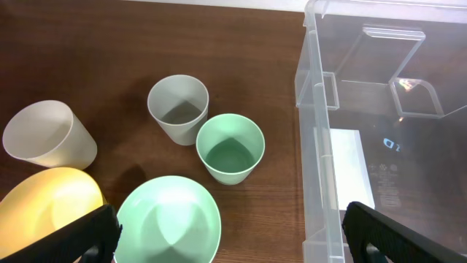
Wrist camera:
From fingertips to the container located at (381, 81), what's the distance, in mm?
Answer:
around 434 mm
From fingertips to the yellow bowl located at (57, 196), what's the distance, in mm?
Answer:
around 323 mm
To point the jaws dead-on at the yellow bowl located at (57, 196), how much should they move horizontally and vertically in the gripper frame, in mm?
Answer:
left 235 mm / down 142 mm
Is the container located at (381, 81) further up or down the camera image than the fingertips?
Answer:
up
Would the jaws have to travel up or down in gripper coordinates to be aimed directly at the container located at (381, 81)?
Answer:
down
